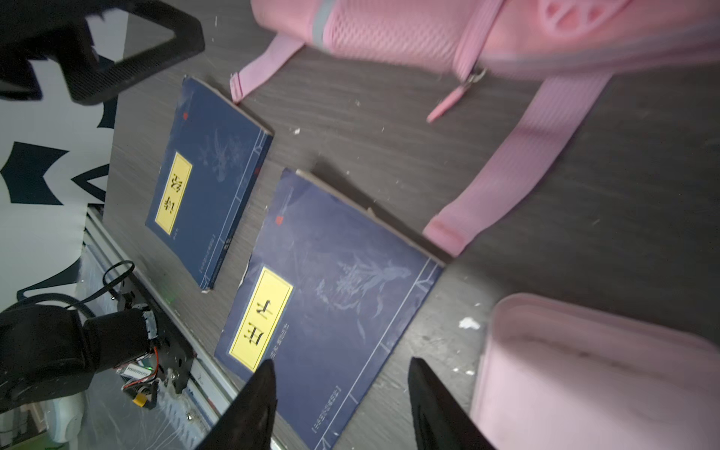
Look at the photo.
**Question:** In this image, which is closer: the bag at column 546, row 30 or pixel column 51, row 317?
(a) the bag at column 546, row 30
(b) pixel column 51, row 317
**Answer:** (a)

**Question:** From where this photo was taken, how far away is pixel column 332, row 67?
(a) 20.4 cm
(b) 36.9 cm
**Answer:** (a)

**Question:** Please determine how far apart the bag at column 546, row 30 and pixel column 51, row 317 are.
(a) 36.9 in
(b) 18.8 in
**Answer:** (b)

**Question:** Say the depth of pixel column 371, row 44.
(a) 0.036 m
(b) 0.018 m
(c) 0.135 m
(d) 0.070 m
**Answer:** (c)

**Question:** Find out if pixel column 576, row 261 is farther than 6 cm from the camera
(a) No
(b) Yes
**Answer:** (b)

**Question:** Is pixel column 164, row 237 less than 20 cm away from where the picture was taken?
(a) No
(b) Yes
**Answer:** (a)

